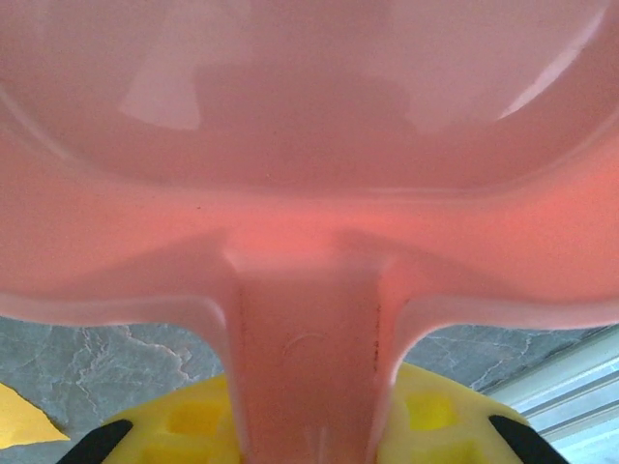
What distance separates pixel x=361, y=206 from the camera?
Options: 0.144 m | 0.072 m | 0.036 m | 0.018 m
0.072 m
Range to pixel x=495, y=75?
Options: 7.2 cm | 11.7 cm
7.2 cm
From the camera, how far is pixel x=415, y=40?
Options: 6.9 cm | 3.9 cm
6.9 cm
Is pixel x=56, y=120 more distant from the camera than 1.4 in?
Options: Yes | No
Yes
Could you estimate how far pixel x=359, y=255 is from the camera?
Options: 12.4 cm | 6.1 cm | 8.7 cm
6.1 cm
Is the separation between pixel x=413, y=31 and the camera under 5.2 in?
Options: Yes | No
Yes
